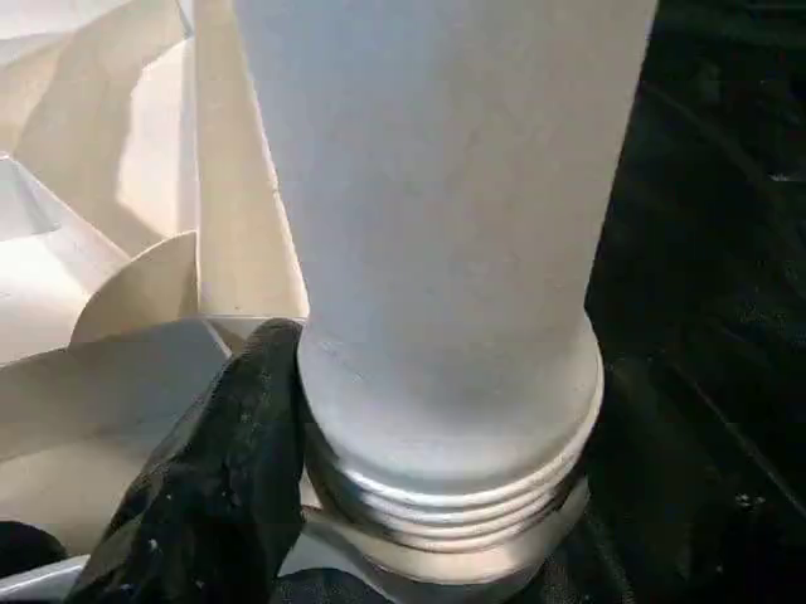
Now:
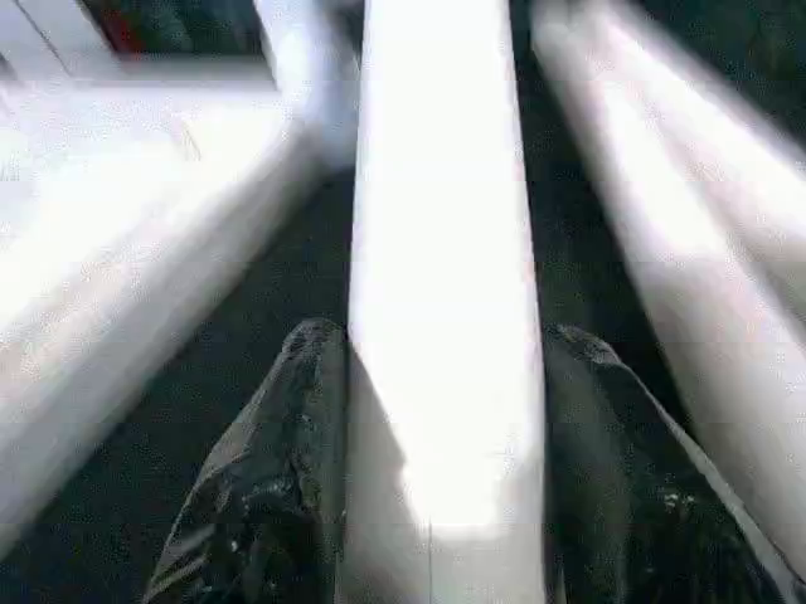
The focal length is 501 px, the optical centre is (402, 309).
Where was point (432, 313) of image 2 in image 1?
out of view
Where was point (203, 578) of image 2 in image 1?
on the gripper
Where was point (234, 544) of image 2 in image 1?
on the gripper
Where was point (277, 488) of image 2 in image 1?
on the gripper
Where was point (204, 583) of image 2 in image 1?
on the gripper
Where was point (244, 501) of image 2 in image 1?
on the gripper
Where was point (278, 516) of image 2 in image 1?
on the gripper
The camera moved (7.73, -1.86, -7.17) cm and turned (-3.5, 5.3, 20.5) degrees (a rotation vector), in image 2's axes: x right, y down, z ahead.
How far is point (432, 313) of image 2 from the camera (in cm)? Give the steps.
Match in image 1: out of view, so can't triangulate
Depth by eye ≈ 9.6 cm
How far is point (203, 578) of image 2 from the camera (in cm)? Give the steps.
Match in image 1: it moves with the camera, so can't triangulate
Depth by eye ≈ 5.5 cm
